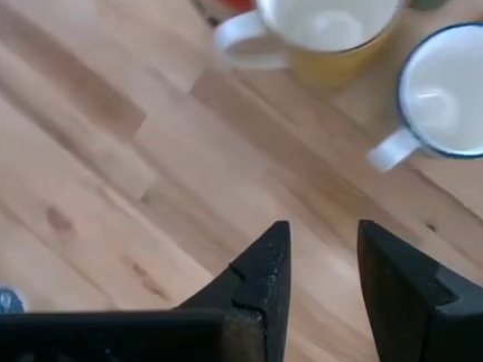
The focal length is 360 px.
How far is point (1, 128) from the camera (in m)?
0.403
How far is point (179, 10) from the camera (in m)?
0.393
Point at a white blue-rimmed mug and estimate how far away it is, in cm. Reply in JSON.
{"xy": [470, 91], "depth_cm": 27.7}
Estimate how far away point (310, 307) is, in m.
0.370
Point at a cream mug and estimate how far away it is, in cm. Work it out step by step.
Position in the image: (327, 11)
Edges: (216, 29), (393, 29)
Size in pixels = 393 − 216 = 177 px
Actual size ≈ 11.2 cm
Depth = focal length × actual size ÷ size in pixels = 360 × 11.2 ÷ 177 = 22.8 cm
